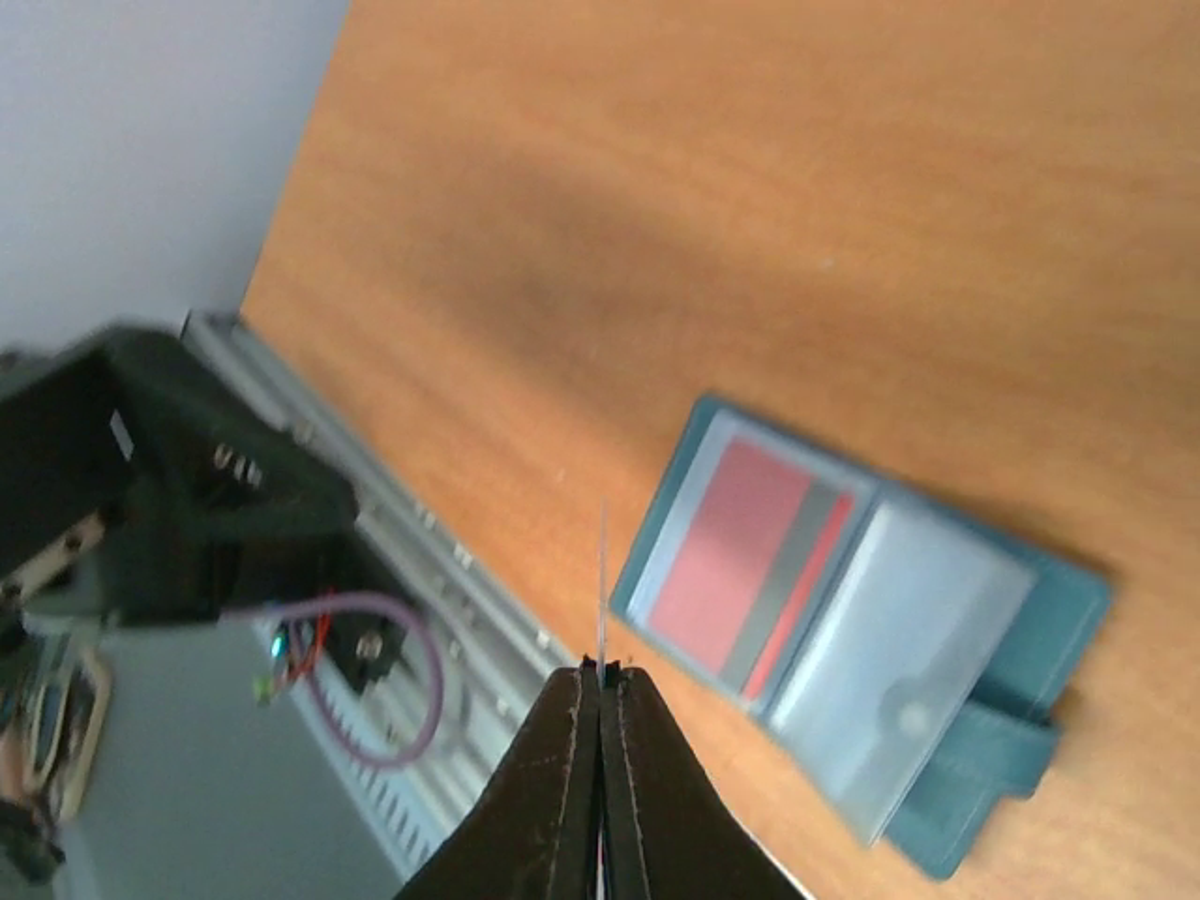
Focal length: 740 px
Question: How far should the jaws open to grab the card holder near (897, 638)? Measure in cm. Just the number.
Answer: 9.7

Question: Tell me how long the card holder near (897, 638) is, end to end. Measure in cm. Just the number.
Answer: 16.2

